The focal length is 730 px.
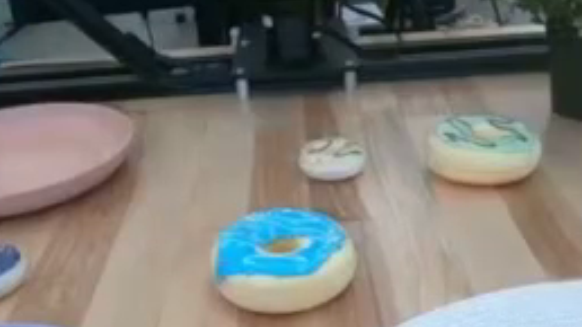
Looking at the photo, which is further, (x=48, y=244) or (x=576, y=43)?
(x=576, y=43)

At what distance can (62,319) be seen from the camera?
0.411 meters

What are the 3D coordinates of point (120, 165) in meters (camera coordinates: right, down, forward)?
(-0.139, 0.003, 0.611)

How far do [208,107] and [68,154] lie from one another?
154mm

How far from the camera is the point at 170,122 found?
2.270 feet

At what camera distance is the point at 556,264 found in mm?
425

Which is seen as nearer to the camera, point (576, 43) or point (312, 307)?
point (312, 307)

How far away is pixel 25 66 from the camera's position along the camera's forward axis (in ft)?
2.702

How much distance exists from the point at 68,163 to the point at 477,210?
32.7cm

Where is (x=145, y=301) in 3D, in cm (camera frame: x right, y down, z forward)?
(-8.4, 8.0, 42.1)

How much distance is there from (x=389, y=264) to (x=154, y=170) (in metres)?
0.236

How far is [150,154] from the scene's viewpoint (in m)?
0.626

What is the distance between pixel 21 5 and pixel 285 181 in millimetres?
489

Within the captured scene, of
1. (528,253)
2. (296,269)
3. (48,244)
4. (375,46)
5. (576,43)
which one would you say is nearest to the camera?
(296,269)

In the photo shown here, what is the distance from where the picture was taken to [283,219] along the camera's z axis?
442mm

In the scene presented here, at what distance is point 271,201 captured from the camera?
1.732ft

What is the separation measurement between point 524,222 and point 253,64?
1.181 feet

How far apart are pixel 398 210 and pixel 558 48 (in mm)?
222

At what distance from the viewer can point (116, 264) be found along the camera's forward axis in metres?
0.463

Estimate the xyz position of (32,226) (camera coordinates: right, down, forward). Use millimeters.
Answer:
(-183, 46, 522)

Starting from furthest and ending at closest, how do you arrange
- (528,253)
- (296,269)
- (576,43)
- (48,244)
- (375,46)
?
(375,46) > (576,43) > (48,244) > (528,253) > (296,269)

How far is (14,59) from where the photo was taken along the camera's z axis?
2.821 feet

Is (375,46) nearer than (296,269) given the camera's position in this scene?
No
